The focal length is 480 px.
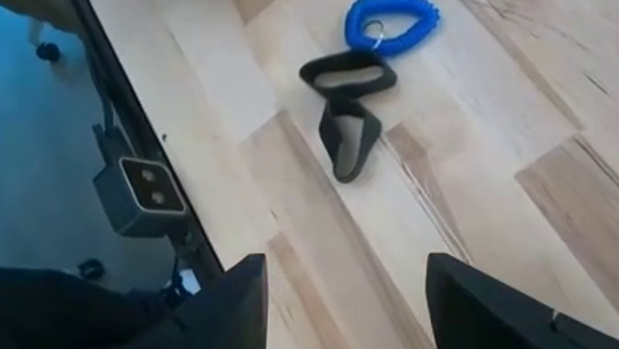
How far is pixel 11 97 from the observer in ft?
5.654

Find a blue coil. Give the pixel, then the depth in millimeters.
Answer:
(391, 24), 300 millimeters

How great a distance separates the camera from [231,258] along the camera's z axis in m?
0.322

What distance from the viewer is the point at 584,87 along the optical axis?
0.828 feet

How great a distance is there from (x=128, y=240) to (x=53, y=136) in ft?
1.633

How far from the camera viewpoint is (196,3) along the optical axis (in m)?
0.365

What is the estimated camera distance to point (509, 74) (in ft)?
0.882

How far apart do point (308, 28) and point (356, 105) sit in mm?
72

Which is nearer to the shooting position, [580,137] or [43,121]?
[580,137]

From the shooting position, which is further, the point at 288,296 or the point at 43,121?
the point at 43,121

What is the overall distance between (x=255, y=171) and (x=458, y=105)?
0.137 metres

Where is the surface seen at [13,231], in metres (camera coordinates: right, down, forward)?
(-1.016, 0.198, 1.622)

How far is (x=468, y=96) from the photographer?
27.6 cm

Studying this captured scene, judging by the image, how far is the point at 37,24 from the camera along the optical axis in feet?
5.557

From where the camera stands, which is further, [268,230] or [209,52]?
[209,52]

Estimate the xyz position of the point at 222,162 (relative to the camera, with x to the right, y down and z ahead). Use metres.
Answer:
(-0.061, -0.008, 0.335)

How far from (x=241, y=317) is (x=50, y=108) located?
1800 mm

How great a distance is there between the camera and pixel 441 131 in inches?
10.97
